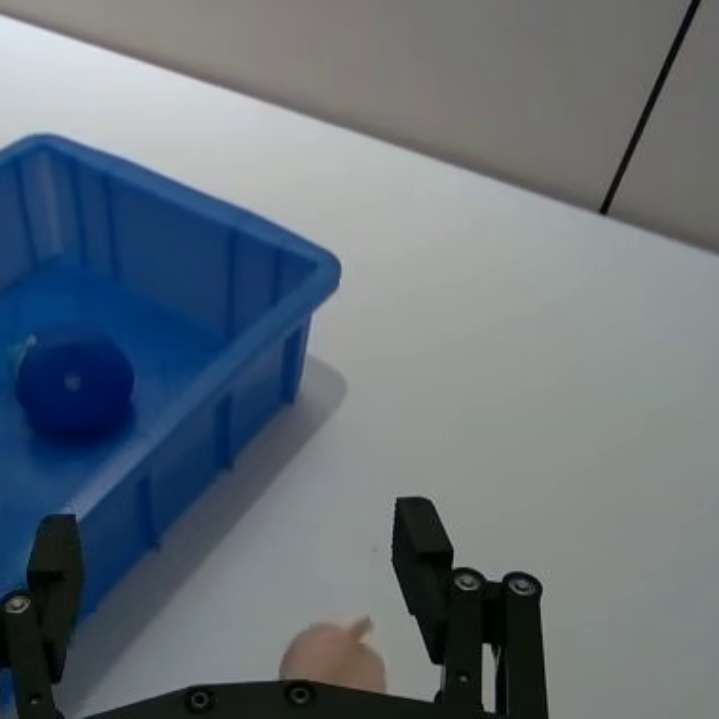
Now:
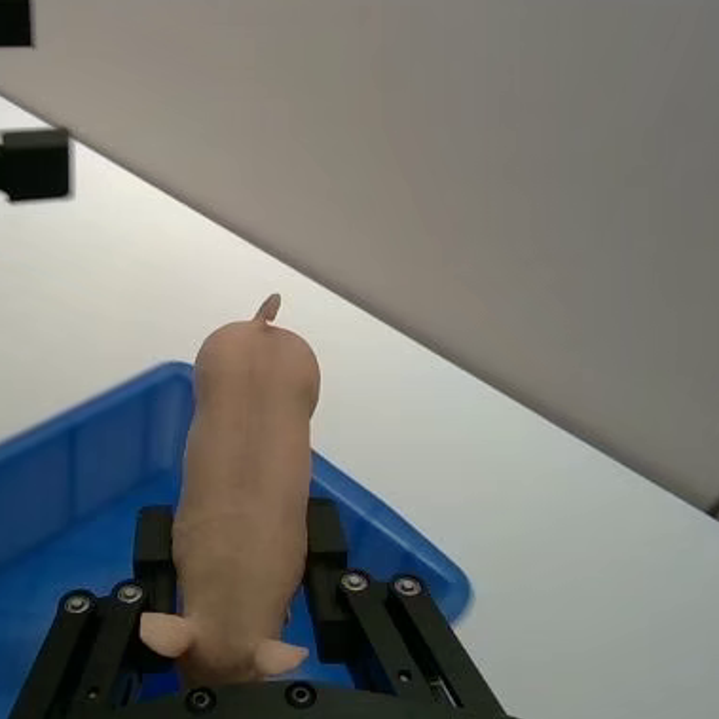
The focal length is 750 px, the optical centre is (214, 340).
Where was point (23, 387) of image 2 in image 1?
out of view
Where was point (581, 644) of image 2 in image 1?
[472, 331]
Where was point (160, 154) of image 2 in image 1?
out of view
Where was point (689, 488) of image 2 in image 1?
[572, 193]
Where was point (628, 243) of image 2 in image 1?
out of view
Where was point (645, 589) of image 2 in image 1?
[532, 279]
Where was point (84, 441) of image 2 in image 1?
out of view
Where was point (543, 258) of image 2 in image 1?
out of view
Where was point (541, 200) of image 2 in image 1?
out of view
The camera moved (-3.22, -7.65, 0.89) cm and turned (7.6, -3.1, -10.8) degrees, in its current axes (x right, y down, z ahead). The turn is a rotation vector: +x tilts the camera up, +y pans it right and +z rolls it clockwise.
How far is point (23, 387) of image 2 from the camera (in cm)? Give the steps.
Same point in image 1: out of view, so can't triangulate
Depth ≈ 46.1 cm
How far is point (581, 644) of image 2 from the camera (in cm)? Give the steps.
Same point in image 1: (472, 331)
Lens distortion: small
With the camera's turn undone = (472, 331) rotated by (-7.6, 3.1, 10.8) degrees = (509, 485)
Parallax in y = 485 - 644 = -159 px
Pixels from centre = 485 - 340 = 145 px
Depth = (focal length * move down - pixels from centre * move ahead) / parallax = (750 * (-7.65) - 145 * 0.89) / (-159) = (-5737.5 - 129.05) / (-159) = -5866.55 / (-159) = 36.9 cm
